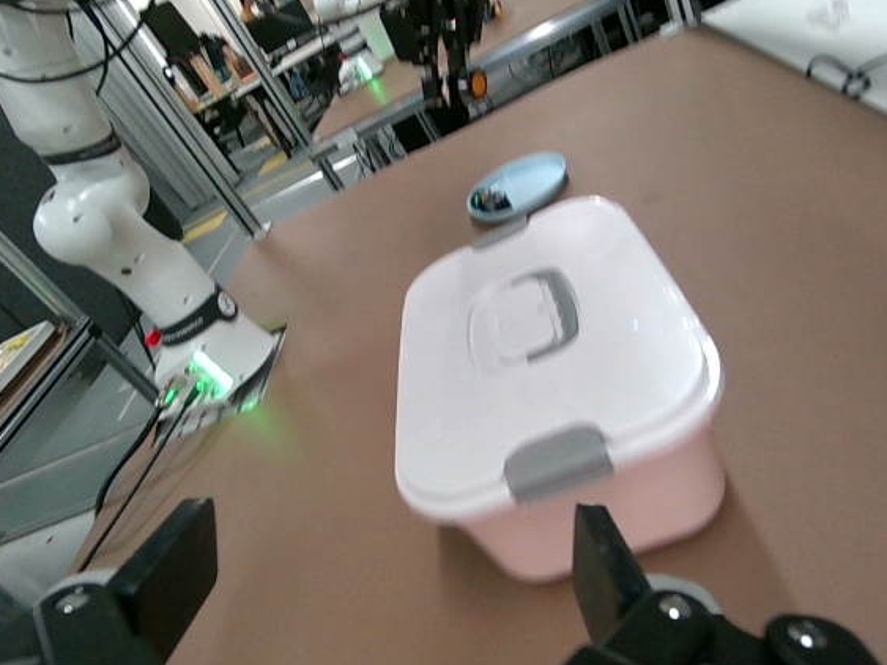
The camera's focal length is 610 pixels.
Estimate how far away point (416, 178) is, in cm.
138.5
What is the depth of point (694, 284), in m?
0.686
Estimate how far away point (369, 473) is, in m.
0.686
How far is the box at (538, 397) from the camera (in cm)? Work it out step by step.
True size ~ 23.5 cm
Edges: (395, 445), (711, 340)
Size in pixels = sqrt((711 - 395)**2 + (445 - 340)**2) = 333 px
Distance = focal length * true size / size in pixels = 610 * 23.5 / 333 = 43.0 cm
